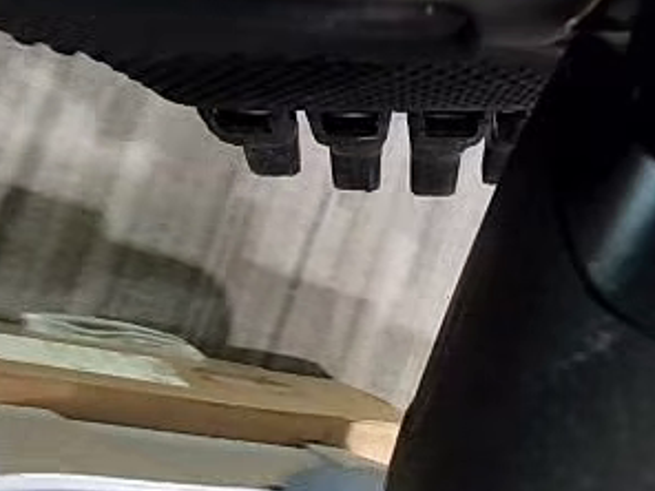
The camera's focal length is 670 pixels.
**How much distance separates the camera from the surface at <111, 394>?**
47.1 cm.

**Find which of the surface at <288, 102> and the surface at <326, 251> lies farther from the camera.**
The surface at <326, 251>.

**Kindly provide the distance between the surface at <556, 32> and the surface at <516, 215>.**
1.9 cm.

